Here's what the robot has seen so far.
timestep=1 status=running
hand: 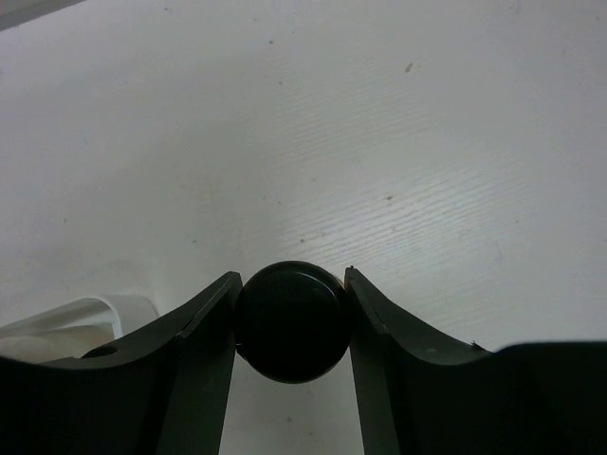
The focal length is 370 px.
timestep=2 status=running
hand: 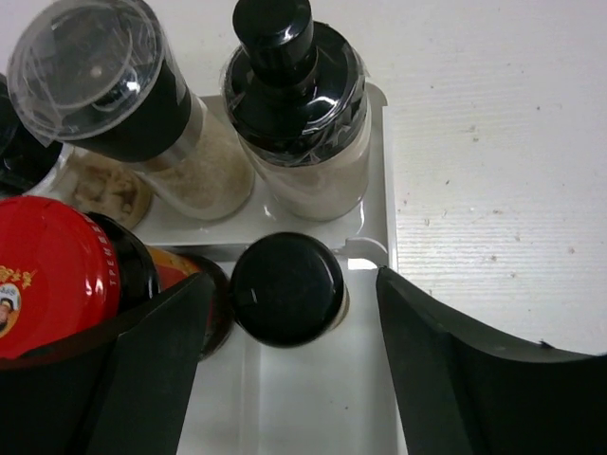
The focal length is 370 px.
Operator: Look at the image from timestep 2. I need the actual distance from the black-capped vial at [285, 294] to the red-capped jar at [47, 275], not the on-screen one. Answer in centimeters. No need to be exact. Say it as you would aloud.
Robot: seven centimetres
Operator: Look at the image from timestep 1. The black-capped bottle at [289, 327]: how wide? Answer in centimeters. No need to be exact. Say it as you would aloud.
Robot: four centimetres
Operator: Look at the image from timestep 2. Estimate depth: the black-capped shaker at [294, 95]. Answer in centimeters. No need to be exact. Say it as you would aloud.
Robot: fourteen centimetres
